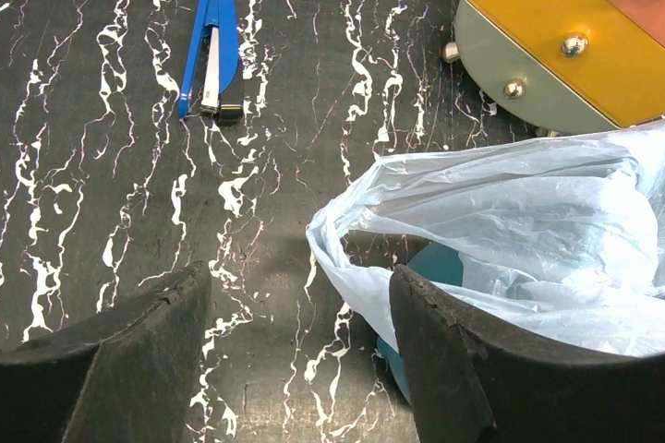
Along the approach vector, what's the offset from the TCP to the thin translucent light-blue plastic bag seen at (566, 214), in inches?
~1.5 inches
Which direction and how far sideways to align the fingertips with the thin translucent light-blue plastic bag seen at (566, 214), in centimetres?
right by 12.2 centimetres
